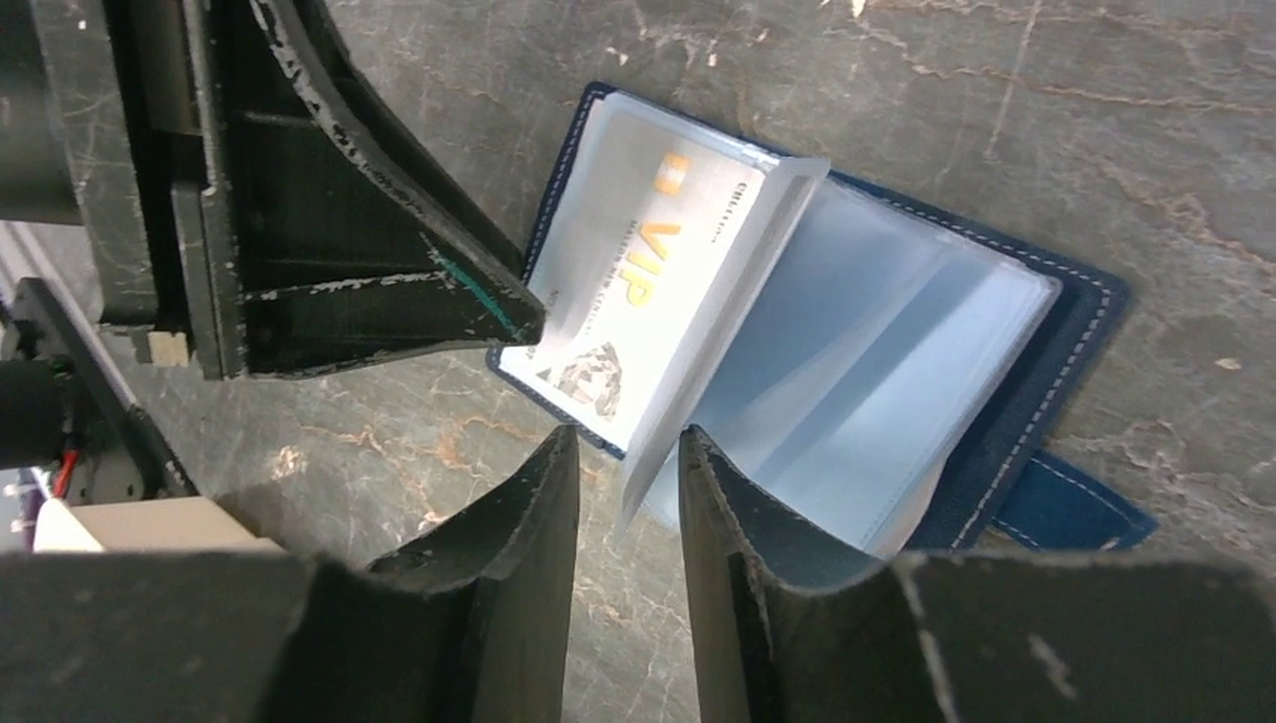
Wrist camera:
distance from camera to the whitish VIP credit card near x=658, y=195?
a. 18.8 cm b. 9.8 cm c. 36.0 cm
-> a.
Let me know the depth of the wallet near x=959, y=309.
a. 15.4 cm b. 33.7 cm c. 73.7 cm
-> a.
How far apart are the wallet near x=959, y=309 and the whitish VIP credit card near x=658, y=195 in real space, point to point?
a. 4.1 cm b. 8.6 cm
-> b.
